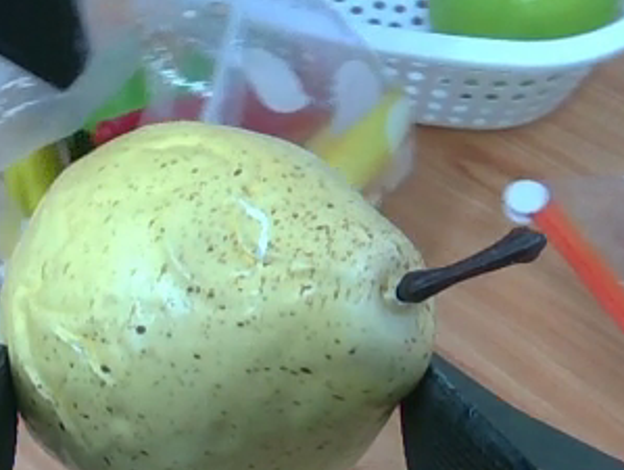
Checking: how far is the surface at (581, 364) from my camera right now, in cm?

34.9

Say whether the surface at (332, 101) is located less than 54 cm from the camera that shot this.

yep

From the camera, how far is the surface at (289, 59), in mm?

318

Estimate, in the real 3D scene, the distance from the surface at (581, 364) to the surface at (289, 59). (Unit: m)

0.174

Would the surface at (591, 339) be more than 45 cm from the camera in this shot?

nope

